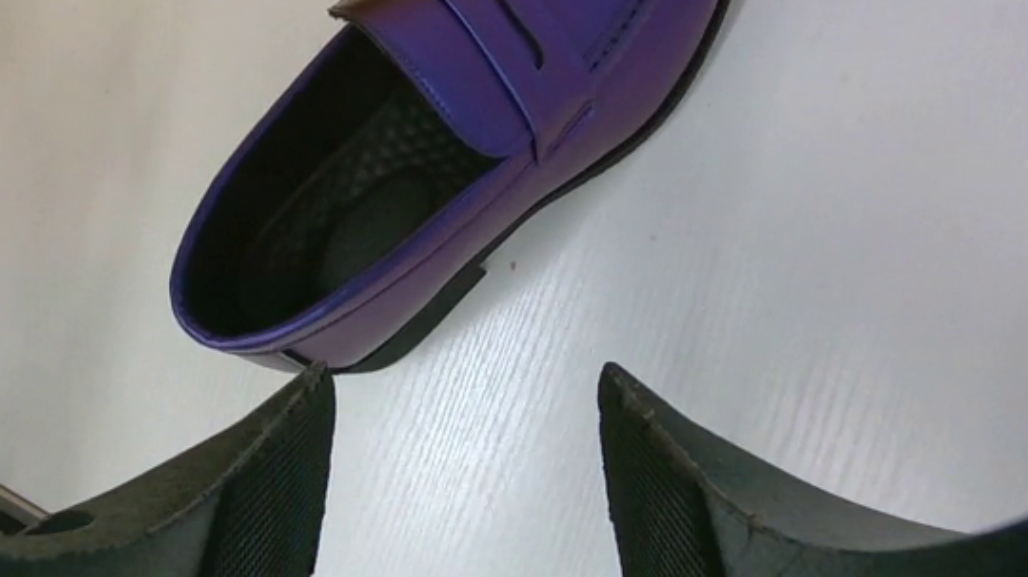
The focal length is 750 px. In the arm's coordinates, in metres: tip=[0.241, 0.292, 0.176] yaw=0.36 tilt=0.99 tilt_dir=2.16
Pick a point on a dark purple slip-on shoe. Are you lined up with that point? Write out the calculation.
Dark purple slip-on shoe: at (511, 58)
Where the gripper would land if lowered vertically: (598, 360)
Gap right in the image ~ -0.012 m
Gap up in the image ~ 0.099 m
Image right, in the arm's axes = (cos(yaw), sin(yaw)) = (cos(0.36), sin(0.36)) = (0.936, 0.352)
Image up, in the arm's axes = (-sin(yaw), cos(yaw)) = (-0.352, 0.936)
Move = gap right * image right + gap up * image up = -0.012 * (0.936, 0.352) + 0.099 * (-0.352, 0.936) = (-0.046, 0.088) m
New position = tip + move = (0.241, 0.292) + (-0.046, 0.088) = (0.195, 0.380) m
Distance to move = sqrt((-0.046)**2 + 0.088**2) = 0.099 m
Lined up (within 0.02 m)? 0.099 >= 0.02, so no
